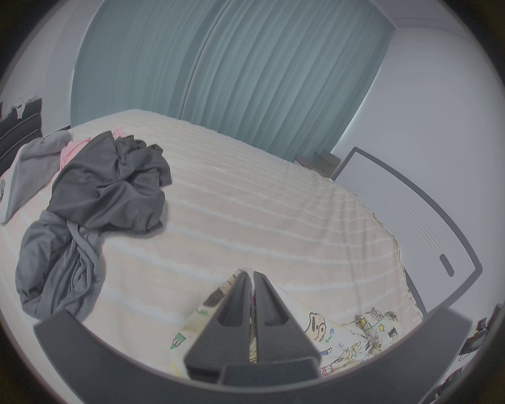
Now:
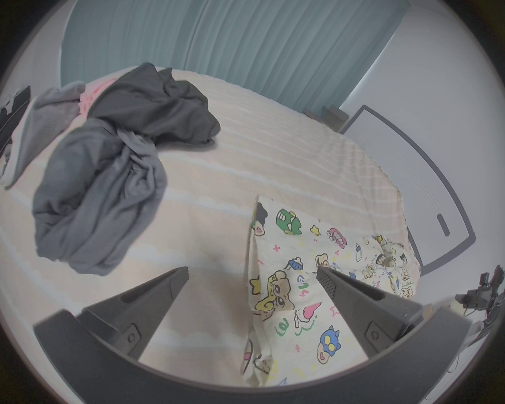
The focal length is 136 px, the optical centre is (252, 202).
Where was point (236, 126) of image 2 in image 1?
[198, 196]
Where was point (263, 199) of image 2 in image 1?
[195, 302]
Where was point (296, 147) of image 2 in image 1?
[269, 214]
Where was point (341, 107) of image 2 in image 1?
[332, 151]
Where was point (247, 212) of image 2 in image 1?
[173, 318]
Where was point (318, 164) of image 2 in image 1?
[293, 233]
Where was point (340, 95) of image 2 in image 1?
[331, 139]
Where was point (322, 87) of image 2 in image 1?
[313, 133]
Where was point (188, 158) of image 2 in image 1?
[129, 248]
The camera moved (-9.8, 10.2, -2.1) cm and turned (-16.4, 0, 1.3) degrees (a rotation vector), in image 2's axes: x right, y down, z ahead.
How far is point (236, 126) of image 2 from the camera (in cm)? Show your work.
Match in image 1: (198, 196)
Lens distortion: too large to triangulate
Depth ≈ 35.1 cm
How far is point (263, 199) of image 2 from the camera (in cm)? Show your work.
Match in image 1: (195, 302)
Lens distortion: too large to triangulate
Depth ≈ 21.0 cm
